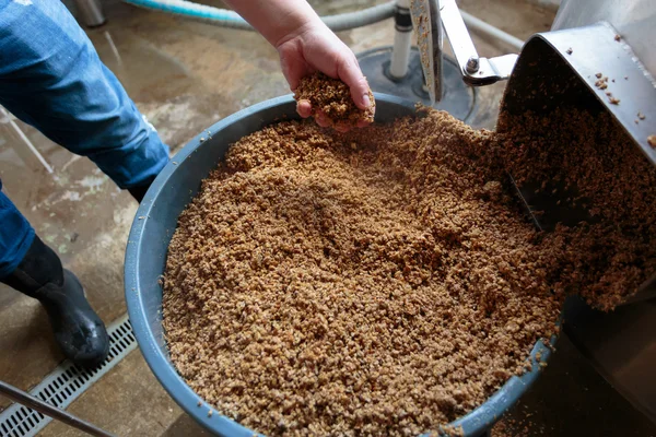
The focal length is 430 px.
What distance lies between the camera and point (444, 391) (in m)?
0.62

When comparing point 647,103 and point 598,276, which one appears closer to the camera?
point 647,103

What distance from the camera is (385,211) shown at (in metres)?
0.85

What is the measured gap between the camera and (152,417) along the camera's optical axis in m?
1.02

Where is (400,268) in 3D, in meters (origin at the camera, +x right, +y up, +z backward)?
(0.13, -0.09, -0.76)

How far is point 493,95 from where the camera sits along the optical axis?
1615 millimetres

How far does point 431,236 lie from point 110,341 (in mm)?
881

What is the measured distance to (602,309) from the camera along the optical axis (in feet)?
2.09

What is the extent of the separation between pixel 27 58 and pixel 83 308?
2.07 feet

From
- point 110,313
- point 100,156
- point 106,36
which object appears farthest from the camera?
point 106,36

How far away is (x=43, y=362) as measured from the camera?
1104 mm

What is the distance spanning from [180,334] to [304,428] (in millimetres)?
271

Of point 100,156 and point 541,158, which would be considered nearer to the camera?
point 541,158

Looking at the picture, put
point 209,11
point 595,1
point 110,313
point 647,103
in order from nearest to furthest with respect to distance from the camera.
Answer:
1. point 647,103
2. point 595,1
3. point 110,313
4. point 209,11

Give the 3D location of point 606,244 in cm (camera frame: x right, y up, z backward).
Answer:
(43, -4, -67)

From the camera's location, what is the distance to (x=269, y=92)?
171 centimetres

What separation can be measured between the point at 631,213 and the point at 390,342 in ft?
1.38

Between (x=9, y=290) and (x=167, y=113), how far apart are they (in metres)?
0.79

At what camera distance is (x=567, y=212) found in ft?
2.52

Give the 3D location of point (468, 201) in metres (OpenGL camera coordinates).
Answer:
(0.26, 0.03, -0.80)

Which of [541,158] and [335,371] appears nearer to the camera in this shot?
[335,371]

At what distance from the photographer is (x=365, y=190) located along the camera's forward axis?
2.92 feet

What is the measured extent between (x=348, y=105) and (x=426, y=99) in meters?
0.85
